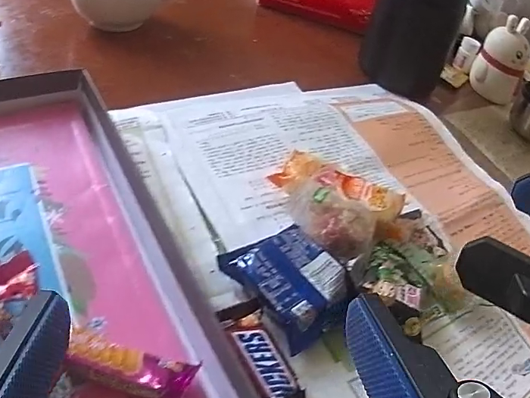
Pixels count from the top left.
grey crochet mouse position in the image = Can't see any grey crochet mouse.
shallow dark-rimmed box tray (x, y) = 101,112
